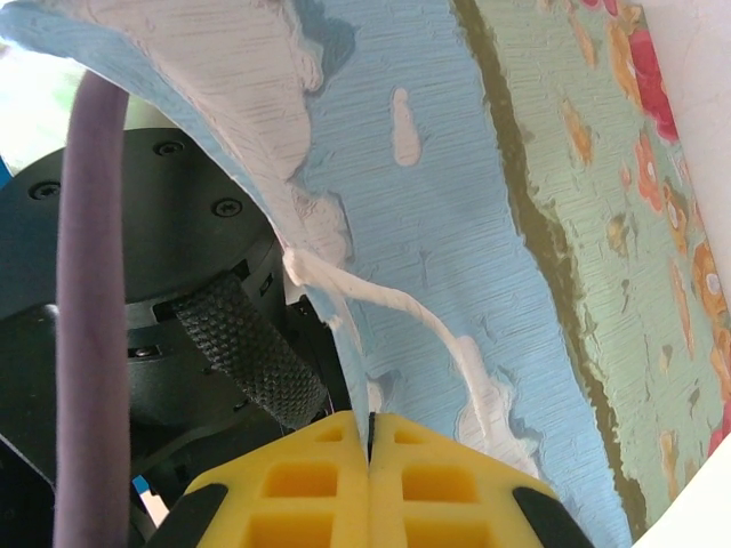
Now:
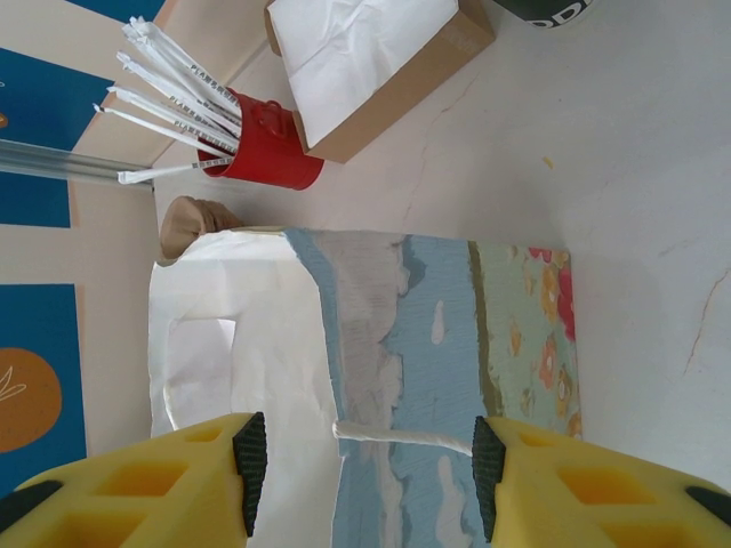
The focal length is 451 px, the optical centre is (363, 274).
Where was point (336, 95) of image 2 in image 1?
out of view
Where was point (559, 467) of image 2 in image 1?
on the gripper
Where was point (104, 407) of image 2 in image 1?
hidden
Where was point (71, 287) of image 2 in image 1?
hidden
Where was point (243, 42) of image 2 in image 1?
out of view
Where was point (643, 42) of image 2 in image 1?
out of view
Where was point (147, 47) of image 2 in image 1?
out of view
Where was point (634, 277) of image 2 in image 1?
out of view
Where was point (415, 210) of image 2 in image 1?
hidden
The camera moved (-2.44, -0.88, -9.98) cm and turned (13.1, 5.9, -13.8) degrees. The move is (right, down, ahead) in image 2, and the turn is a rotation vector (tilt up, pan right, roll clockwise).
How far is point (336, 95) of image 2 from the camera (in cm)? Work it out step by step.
In image 1: out of view, so can't triangulate
Depth by eye: about 45.2 cm
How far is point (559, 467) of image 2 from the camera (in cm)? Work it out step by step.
In image 1: it moves with the camera, so can't triangulate
Depth by eye: about 6.9 cm
